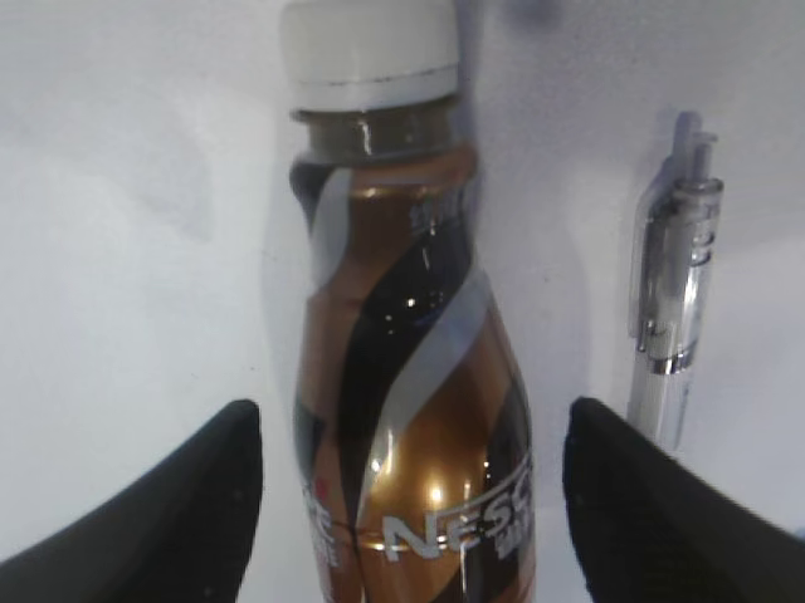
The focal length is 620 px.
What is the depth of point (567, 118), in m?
0.145
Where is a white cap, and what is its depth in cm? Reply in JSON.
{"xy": [359, 55], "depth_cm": 10.5}
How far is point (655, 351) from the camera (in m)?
0.168
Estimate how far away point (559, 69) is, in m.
0.140
